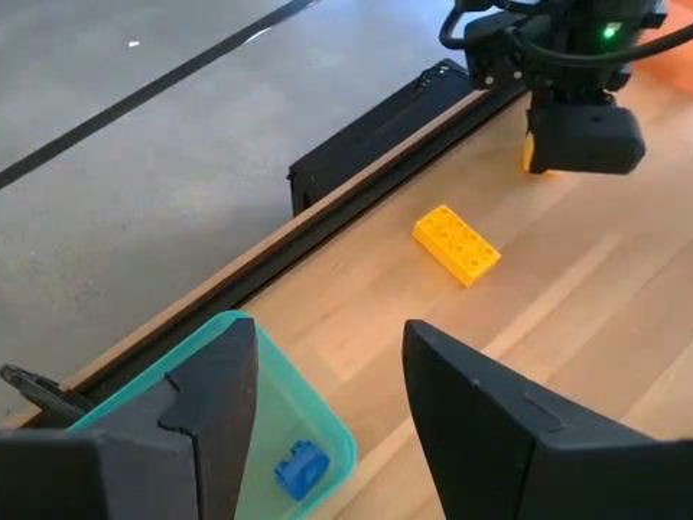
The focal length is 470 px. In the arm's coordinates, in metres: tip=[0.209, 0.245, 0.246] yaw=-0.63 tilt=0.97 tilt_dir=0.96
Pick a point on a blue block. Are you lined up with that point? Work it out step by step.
Blue block: at (301, 471)
Going straight down, the gripper lands at: (316, 499)
Error right in the image ~ -0.008 m
Error up in the image ~ 0.011 m
Image right, in the arm's axes = (cos(yaw), sin(yaw)) = (cos(-0.63), sin(-0.63)) = (0.808, -0.589)
Image up, in the arm's axes = (-sin(yaw), cos(yaw)) = (0.589, 0.808)
Move = error right * image right + error up * image up = -0.008 * (0.808, -0.589) + 0.011 * (0.589, 0.808) = (0.000, 0.014) m
New position = tip + move = (0.209, 0.245) + (0.000, 0.014) = (0.209, 0.259) m
Distance to move = sqrt(0.000**2 + 0.014**2) = 0.014 m
Lined up (within 0.02 m)? 0.014 < 0.02, so yes
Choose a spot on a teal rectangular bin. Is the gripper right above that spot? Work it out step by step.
Teal rectangular bin: at (293, 418)
Going straight down, the gripper lands at: (316, 499)
Error right in the image ~ -0.013 m
Error up in the image ~ 0.057 m
Image right, in the arm's axes = (cos(yaw), sin(yaw)) = (cos(-0.63), sin(-0.63)) = (0.808, -0.589)
Image up, in the arm's axes = (-sin(yaw), cos(yaw)) = (0.589, 0.808)
Move = error right * image right + error up * image up = -0.013 * (0.808, -0.589) + 0.057 * (0.589, 0.808) = (0.023, 0.054) m
New position = tip + move = (0.209, 0.245) + (0.023, 0.054) = (0.232, 0.299) m
Distance to move = sqrt(0.023**2 + 0.054**2) = 0.059 m
Lined up (within 0.02 m)? 0.059 >= 0.02, so no
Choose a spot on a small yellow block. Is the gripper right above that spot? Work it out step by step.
Small yellow block: at (467, 254)
Going straight down, the gripper lands at: (316, 499)
Error right in the image ~ 0.126 m
Error up in the image ~ 0.176 m
Image right, in the arm's axes = (cos(yaw), sin(yaw)) = (cos(-0.63), sin(-0.63)) = (0.808, -0.589)
Image up, in the arm's axes = (-sin(yaw), cos(yaw)) = (0.589, 0.808)
Move = error right * image right + error up * image up = 0.126 * (0.808, -0.589) + 0.176 * (0.589, 0.808) = (0.205, 0.068) m
New position = tip + move = (0.209, 0.245) + (0.205, 0.068) = (0.414, 0.313) m
Distance to move = sqrt(0.205**2 + 0.068**2) = 0.216 m
Lined up (within 0.02 m)? 0.216 >= 0.02, so no
